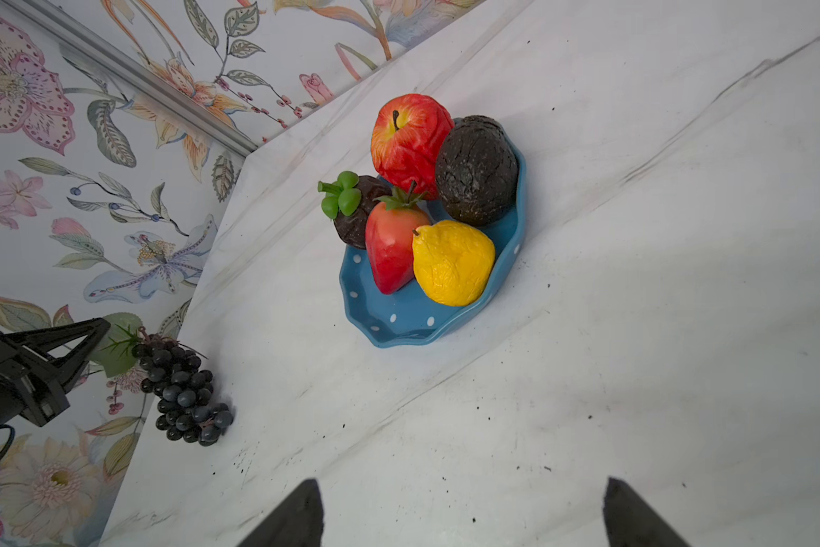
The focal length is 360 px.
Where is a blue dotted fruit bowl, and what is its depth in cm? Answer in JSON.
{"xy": [401, 319], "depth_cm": 30.0}
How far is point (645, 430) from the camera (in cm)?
18.1
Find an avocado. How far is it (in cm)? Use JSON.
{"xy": [475, 166], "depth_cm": 22.7}
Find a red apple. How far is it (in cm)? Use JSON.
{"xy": [411, 131], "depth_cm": 26.4}
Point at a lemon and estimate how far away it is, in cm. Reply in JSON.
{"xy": [454, 250], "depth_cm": 23.0}
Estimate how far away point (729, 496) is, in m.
0.155
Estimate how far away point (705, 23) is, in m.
0.233
